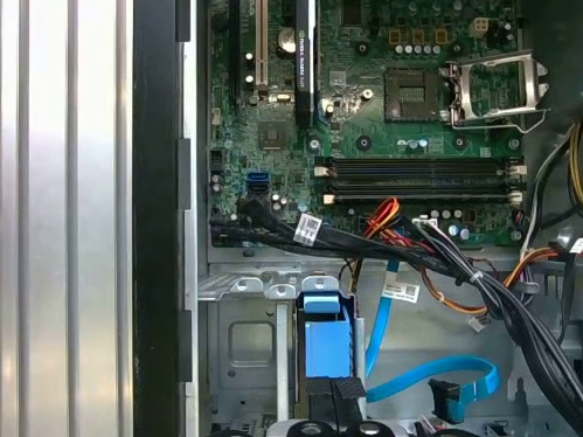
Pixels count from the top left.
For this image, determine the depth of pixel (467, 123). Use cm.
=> Roughly 36 cm
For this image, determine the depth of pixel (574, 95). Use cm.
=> Roughly 30 cm
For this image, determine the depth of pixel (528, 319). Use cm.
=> Roughly 28 cm
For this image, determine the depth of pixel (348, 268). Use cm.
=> Roughly 31 cm
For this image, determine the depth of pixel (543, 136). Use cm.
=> Roughly 37 cm
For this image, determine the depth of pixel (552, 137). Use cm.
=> Roughly 37 cm
